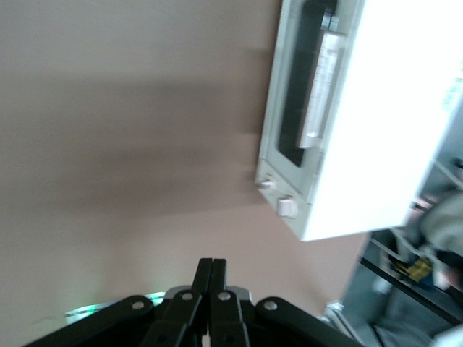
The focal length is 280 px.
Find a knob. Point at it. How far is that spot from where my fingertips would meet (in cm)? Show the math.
Where the fingertips would meet: at (217, 269), depth ≈ 15.5 cm
Knob: at (286, 207), depth ≈ 42.8 cm
Ahead = object depth − fingertip depth = 42.8 − 15.5 = 27.3 cm
Right of the fingertips ≈ 9.0 cm
Down from the fingertips ≈ -0.1 cm
Distance = √(ahead² + right² + down²) = √(27.3² + 9.0² + (-0.1)²) = 28.7 cm
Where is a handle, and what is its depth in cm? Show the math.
Pixel: (322, 75)
Edge pixels: (305, 147), (333, 33)
Size in pixels = √((333 − 305)² + (147 − 33)²) = 117 px
Physical size ≈ 13.0 cm
Distance from the camera = focal length × physical size / size in pixels = 280 × 13.0 / 117 = 31.1 cm
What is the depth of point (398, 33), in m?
0.303
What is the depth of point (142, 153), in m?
0.477
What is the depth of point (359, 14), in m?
0.287
